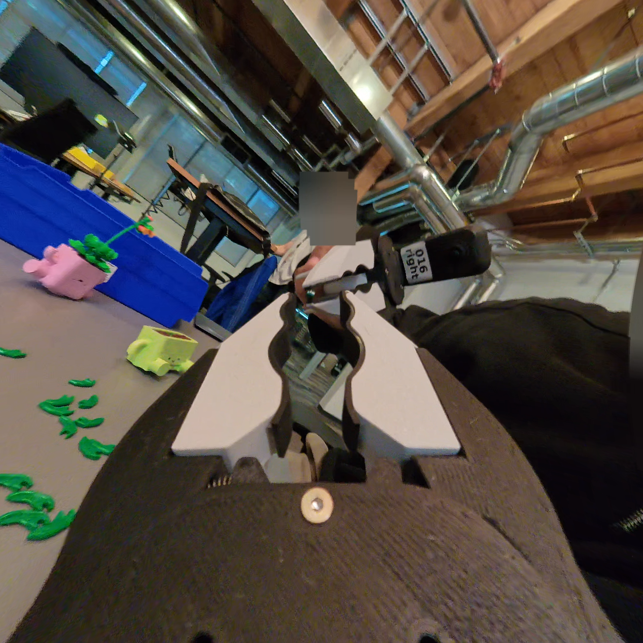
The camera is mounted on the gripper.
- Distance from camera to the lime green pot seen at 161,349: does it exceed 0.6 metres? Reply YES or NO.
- NO
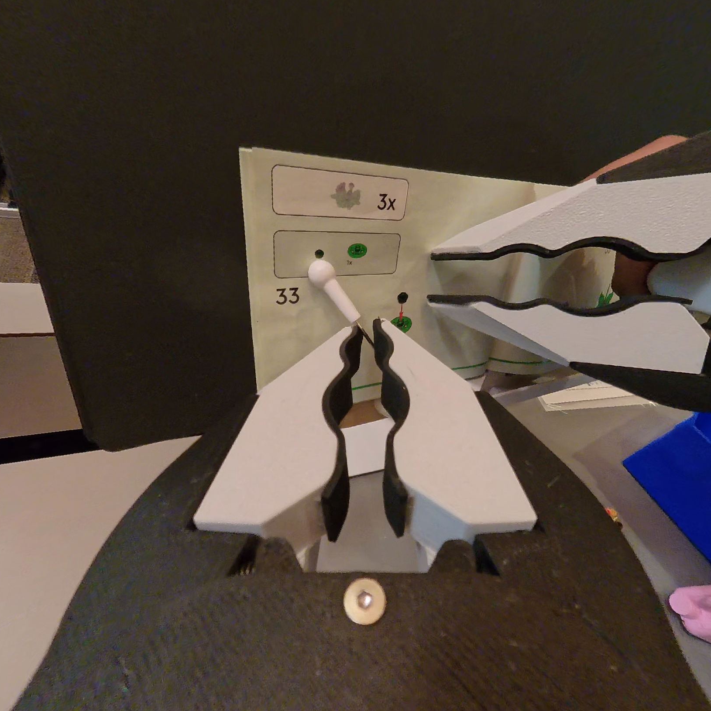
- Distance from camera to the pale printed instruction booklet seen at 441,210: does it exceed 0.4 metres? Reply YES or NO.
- NO
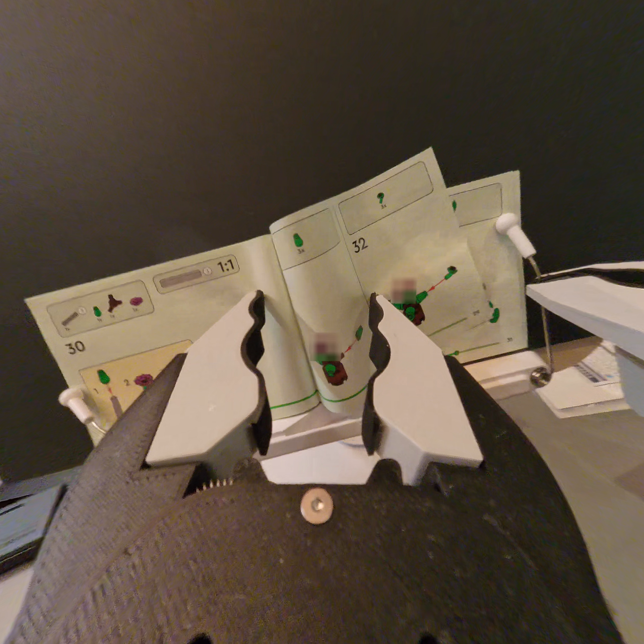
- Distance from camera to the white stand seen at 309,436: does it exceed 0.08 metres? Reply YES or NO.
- YES
